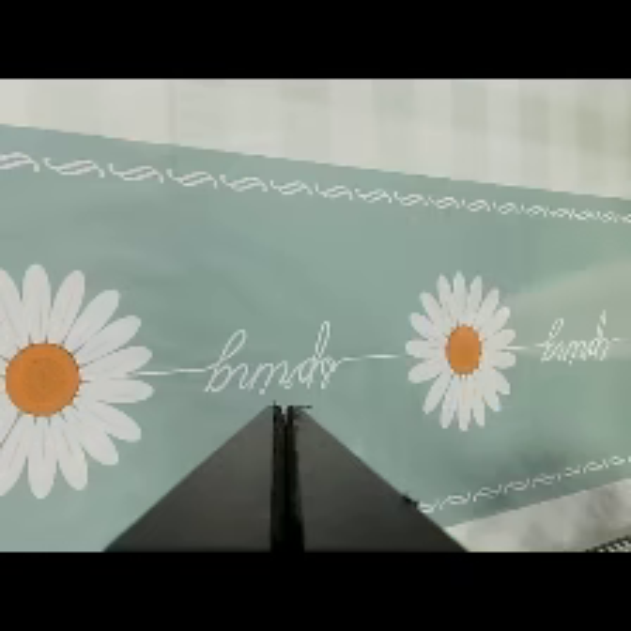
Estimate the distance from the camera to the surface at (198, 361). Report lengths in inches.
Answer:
15.9 in
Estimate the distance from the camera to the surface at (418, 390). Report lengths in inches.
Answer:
19.6 in
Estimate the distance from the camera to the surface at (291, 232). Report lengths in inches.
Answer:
17.4 in
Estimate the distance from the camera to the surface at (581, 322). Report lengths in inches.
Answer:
23.7 in
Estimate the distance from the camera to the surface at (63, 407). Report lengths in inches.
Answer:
14.2 in
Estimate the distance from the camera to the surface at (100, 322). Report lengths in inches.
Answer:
14.6 in
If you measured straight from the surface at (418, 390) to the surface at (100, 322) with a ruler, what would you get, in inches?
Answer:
9.4 in
